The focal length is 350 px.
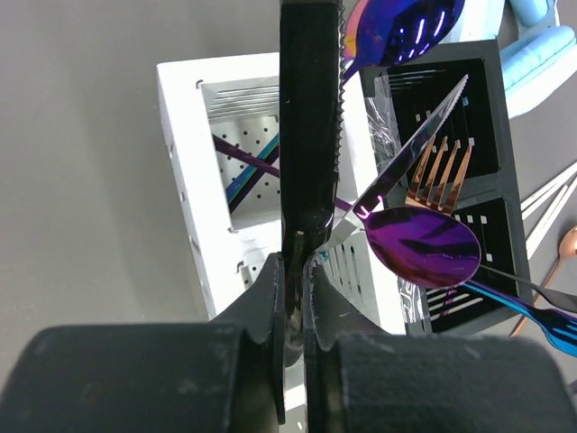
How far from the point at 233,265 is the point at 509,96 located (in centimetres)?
28.3

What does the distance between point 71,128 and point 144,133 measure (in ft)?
0.17

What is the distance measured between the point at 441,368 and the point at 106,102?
30.7 centimetres

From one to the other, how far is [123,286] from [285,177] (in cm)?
22.5

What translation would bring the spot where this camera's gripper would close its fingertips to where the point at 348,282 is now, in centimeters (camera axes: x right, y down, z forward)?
(3.4, 2.2, 7.4)

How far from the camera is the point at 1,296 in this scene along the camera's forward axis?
25.5cm

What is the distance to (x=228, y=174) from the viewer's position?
297 mm

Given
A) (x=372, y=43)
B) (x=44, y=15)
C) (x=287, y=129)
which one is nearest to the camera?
(x=287, y=129)

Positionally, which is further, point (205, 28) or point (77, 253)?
point (205, 28)

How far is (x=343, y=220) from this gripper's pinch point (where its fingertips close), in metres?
0.05

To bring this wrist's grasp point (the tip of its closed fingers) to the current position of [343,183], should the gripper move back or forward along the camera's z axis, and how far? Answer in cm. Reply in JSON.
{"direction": "forward", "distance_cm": 6.1}

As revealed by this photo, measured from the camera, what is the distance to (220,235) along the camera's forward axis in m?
0.18

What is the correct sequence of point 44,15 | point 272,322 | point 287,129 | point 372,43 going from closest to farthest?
point 272,322 < point 287,129 < point 372,43 < point 44,15

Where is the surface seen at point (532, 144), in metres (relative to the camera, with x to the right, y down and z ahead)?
(0.288, -0.087, 0.419)

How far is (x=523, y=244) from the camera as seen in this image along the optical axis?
0.24 m

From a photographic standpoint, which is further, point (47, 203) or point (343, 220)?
point (47, 203)

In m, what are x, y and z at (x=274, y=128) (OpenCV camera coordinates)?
(-0.016, -0.078, 0.311)

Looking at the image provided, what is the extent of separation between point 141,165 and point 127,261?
0.255 ft

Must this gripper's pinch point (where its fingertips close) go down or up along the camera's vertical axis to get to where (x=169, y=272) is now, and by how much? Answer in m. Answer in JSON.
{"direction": "down", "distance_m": 0.027}

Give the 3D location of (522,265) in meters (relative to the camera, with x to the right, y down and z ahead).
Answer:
(0.159, 0.034, 0.242)

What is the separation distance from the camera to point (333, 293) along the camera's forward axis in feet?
0.32

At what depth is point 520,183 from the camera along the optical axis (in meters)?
0.42

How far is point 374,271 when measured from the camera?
20.6 cm

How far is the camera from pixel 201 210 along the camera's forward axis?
0.566 feet

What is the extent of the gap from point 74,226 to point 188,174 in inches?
6.16

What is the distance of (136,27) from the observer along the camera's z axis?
0.908 feet

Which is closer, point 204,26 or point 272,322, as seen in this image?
point 272,322
